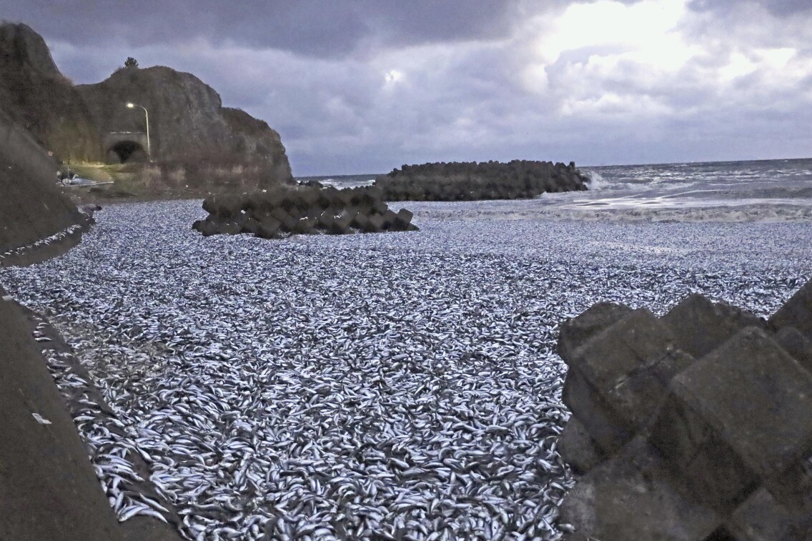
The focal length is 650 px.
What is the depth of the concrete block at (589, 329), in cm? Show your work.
Opposite edges: (558, 354), (621, 304)
Real size ≈ 38.3 cm
Size in pixels = √((621 - 558)² + (354 - 304)²) = 80 px
Depth = focal length · real size / size in pixels = 650 · 38.3 / 80 = 311.2 cm
